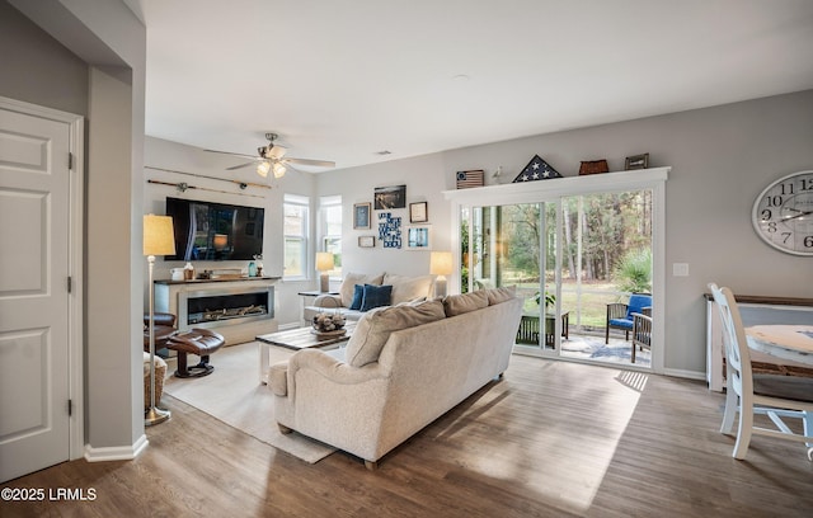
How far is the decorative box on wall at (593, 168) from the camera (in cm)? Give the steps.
Opposite edges: (578, 169), (608, 166)
Physical size: about 34.5 cm
Apparent size = sqrt((608 - 578)^2 + (169 - 166)^2) = 30 px
Focal length: about 390 px
Distance = focal length * physical size / apparent size = 390 * 34.5 / 30 = 448.5 cm
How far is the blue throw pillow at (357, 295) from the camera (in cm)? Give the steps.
Opposite edges: (360, 284), (355, 310)
Physical size: about 38.5 cm
Apparent size = sqrt((360 - 355)^2 + (310 - 284)^2) = 26 px
Distance = focal length * physical size / apparent size = 390 * 38.5 / 26 = 577.5 cm
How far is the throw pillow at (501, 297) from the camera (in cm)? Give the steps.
Opposite edges: (487, 297), (516, 292)
Physical size: about 26.9 cm
Apparent size = sqrt((516 - 487)^2 + (297 - 292)^2) = 29 px
Distance = focal length * physical size / apparent size = 390 * 26.9 / 29 = 361.8 cm
